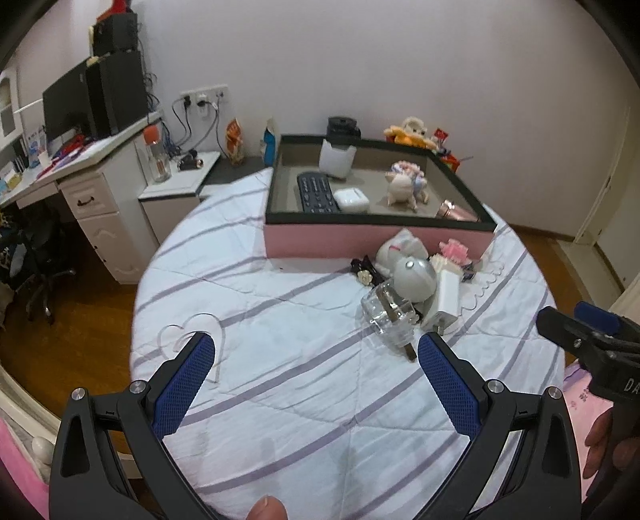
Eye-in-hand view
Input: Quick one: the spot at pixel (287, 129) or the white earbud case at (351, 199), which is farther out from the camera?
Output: The spot at pixel (287, 129), by depth.
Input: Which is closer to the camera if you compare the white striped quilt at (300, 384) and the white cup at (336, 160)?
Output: The closer one is the white striped quilt.
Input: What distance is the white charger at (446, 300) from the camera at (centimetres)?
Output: The white charger at (446, 300) sits about 19.6 centimetres away.
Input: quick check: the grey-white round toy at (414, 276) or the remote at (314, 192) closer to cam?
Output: The nearer one is the grey-white round toy.
